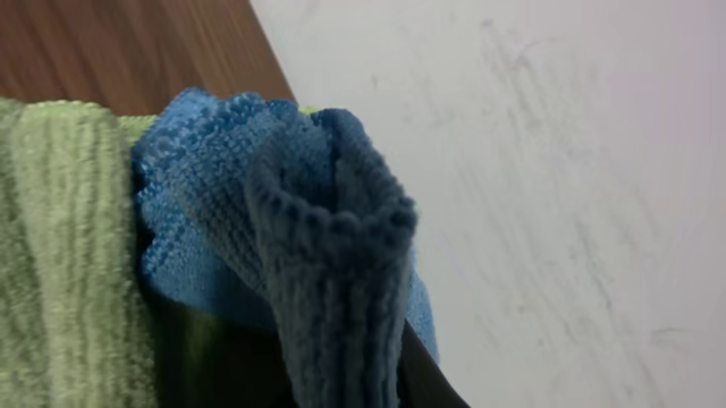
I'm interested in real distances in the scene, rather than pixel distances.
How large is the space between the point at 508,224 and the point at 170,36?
26.7 cm

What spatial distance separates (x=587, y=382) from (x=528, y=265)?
10.0 centimetres

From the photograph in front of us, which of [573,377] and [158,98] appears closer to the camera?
[158,98]

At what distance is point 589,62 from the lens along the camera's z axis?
230 mm

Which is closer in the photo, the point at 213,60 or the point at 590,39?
the point at 590,39

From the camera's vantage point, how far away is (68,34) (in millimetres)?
189

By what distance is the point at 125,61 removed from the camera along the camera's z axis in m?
0.206

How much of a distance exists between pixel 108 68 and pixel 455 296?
287 millimetres

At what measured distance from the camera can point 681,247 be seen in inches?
9.06

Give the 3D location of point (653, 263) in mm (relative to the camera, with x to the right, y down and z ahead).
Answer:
(189, 39, 239)

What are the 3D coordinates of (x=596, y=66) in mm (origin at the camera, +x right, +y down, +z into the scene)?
(145, -87, 229)

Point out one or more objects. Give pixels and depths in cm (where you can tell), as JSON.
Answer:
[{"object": "light green cloth", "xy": [56, 249]}, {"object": "sky-blue cloth", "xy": [227, 181]}, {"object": "white wall", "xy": [545, 170], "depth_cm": 25.7}]

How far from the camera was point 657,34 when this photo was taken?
0.699 ft

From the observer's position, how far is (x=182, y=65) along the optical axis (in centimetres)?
23.3

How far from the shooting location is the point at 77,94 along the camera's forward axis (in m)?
0.183

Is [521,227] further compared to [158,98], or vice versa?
[521,227]

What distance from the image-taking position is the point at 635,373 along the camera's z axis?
0.259 metres

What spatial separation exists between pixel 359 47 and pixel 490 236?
7.22 inches
